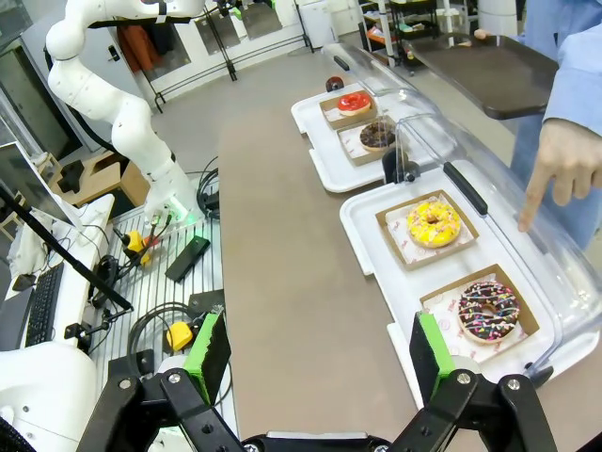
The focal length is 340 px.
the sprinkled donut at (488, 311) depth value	42.2 centimetres
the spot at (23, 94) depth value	340.3 centimetres
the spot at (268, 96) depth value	322.5 centimetres
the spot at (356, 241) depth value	59.6 centimetres
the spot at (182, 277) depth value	89.5 centimetres
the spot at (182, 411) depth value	8.1 centimetres
